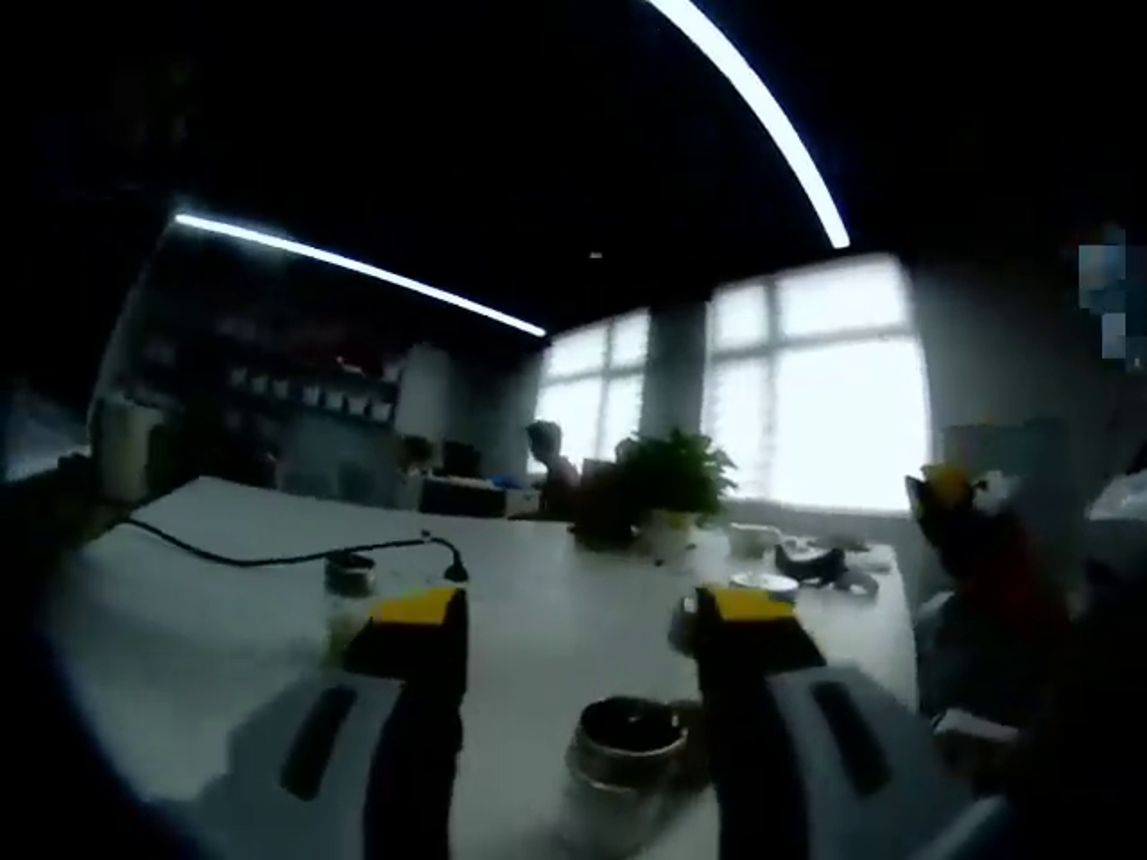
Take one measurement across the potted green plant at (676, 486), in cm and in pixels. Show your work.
Actual size ≈ 33.5 cm
Opposite edges: (631, 506), (732, 464)
Size in the image = √((732 − 631)² + (506 − 464)²) = 109 px
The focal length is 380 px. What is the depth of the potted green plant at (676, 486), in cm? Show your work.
Distance from the camera = focal length × actual size ÷ size in the image = 380 × 33.5 ÷ 109 = 116.8 cm
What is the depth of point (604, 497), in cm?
120.0
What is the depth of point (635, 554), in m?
0.990
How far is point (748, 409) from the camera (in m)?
2.714
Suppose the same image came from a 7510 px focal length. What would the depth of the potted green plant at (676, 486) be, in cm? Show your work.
Distance from the camera = focal length × actual size ÷ size in the image = 7510 × 33.5 ÷ 109 = 2308.1 cm
